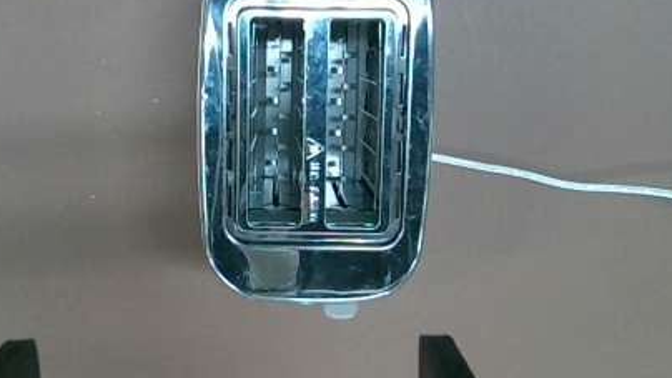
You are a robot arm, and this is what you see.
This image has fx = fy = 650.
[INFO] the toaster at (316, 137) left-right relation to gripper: right
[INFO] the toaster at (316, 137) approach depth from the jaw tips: 0.265m
